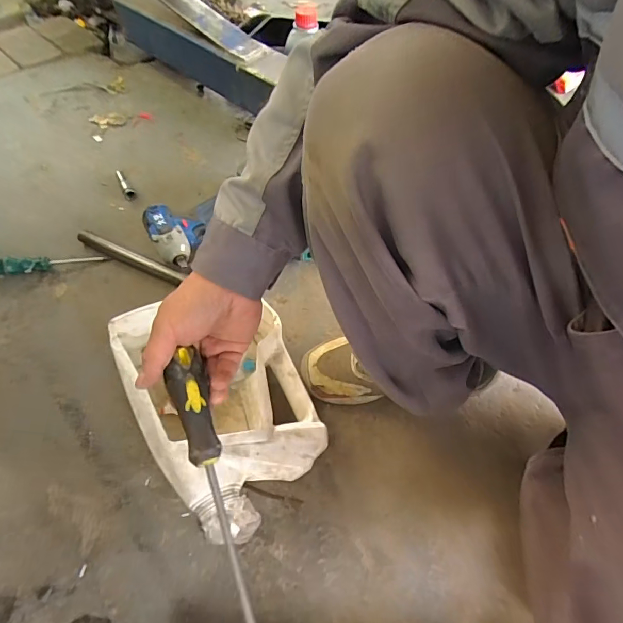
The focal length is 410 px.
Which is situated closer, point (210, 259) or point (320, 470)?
point (210, 259)

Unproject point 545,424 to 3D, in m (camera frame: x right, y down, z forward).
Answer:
(0.335, 0.162, 0.588)

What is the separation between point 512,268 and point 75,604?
569mm

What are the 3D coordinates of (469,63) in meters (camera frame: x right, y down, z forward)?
(0.080, -0.126, 0.209)

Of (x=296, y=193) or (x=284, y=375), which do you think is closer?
(x=296, y=193)

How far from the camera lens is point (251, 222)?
0.34 m

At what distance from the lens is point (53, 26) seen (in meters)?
1.18

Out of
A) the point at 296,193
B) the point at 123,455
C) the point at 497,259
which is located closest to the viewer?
the point at 497,259

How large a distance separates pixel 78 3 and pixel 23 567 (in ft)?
5.15

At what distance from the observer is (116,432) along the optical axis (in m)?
0.57

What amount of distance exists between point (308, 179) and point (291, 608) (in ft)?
1.53

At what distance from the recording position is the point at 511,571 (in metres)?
0.49

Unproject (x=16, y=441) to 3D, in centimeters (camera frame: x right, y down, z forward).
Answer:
(-40.5, 17.8, 56.5)

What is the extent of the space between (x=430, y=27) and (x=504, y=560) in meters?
0.56

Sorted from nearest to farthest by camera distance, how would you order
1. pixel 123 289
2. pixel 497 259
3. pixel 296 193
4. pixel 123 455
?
pixel 497 259
pixel 296 193
pixel 123 455
pixel 123 289

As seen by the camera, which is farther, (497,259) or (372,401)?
(372,401)

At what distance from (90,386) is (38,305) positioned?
18.8 centimetres

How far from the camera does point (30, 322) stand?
66.6cm

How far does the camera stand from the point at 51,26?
3.894 feet

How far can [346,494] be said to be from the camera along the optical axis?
53.4 centimetres

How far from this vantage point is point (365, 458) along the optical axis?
0.56 meters

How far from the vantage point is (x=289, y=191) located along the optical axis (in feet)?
1.04

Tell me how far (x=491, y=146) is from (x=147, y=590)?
55.6cm
